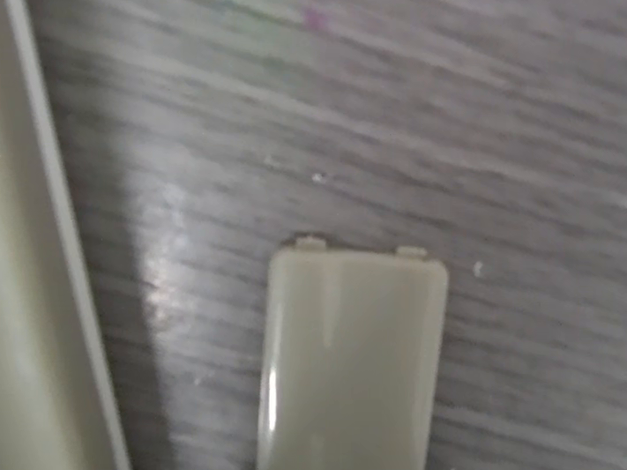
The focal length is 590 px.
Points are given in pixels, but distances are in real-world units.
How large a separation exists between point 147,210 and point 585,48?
0.058 metres

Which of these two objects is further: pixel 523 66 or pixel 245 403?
pixel 245 403

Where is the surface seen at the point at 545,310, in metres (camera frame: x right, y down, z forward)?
(0.033, 0.010, 0.082)

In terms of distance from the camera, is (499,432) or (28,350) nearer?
(28,350)

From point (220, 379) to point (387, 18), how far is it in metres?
0.053

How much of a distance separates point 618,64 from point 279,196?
0.045 m

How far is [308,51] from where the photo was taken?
0.071 m

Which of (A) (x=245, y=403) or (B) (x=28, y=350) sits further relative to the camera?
(A) (x=245, y=403)

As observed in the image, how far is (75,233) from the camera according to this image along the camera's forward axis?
7.6 centimetres

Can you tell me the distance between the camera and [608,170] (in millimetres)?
74

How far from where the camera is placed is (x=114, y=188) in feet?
0.258

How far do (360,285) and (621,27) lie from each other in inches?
1.72

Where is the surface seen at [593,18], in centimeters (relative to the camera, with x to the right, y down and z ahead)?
(3.3, -2.4, 6.7)

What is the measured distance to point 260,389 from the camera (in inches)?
3.51

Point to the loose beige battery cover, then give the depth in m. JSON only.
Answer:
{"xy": [346, 425], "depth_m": 0.083}

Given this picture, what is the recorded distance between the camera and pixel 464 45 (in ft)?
0.228

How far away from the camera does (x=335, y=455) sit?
84mm

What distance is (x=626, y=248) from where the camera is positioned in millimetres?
78
